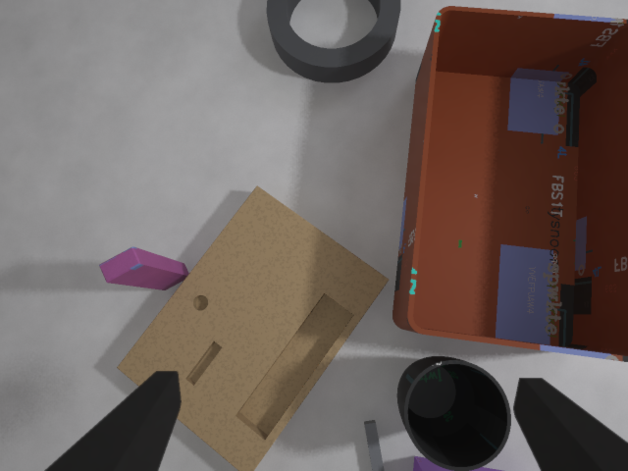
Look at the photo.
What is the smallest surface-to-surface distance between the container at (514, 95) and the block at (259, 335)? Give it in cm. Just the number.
0.7
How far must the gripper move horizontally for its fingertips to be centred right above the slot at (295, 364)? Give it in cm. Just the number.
3.6
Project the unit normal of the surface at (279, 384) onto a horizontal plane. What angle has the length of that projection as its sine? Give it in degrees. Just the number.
0
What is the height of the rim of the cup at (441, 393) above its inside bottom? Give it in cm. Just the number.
7.8
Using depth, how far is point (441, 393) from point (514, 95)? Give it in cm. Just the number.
24.0
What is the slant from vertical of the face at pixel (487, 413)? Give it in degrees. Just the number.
3
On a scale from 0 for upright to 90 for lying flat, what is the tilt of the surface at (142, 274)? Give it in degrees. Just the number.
0
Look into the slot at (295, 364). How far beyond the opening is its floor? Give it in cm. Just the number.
1.2
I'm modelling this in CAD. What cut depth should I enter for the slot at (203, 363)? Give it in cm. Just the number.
0.7
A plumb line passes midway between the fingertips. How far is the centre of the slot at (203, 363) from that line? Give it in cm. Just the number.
10.0
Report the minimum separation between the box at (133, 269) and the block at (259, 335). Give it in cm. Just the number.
0.4
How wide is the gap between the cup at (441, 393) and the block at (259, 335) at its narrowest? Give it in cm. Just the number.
4.4
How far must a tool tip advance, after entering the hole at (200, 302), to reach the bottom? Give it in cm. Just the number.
0.6
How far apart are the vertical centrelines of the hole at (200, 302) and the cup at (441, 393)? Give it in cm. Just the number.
17.7
